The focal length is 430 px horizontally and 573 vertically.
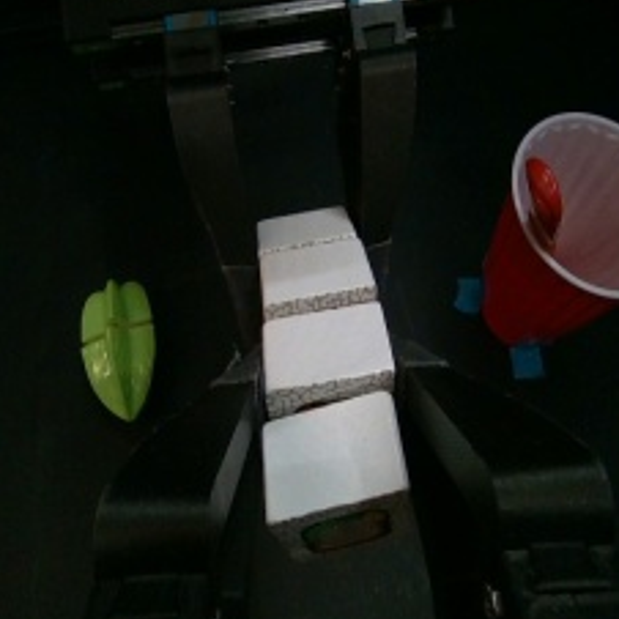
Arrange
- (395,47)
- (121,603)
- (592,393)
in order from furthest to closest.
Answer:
(592,393)
(395,47)
(121,603)

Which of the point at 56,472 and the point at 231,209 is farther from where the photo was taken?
the point at 56,472

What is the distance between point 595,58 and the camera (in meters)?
0.478

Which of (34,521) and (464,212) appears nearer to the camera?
(34,521)

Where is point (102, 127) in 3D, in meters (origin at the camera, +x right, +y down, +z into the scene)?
(-0.199, -0.132, 0.410)

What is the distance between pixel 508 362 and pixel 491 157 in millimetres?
164

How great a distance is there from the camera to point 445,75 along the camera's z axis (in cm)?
45.7

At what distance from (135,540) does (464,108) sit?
1.491 feet

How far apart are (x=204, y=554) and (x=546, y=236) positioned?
232 millimetres

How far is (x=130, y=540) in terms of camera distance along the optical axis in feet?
0.228

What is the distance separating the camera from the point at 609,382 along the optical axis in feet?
1.112

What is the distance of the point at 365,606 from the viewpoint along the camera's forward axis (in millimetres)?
275

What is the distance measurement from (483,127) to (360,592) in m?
0.346

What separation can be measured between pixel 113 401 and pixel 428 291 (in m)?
0.249

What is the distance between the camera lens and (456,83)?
0.454 meters

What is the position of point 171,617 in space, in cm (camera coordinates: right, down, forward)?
(-2.1, 3.6, 6.6)

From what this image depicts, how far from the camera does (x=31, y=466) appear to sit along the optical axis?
295 millimetres

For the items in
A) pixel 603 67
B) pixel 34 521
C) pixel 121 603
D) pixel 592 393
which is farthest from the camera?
pixel 603 67

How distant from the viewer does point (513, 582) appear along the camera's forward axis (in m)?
0.069

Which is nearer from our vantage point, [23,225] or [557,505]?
[557,505]

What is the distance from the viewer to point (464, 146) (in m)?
0.421

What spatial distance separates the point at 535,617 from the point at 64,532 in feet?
0.990

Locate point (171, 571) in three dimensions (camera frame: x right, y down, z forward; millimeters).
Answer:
(-23, 32, 70)
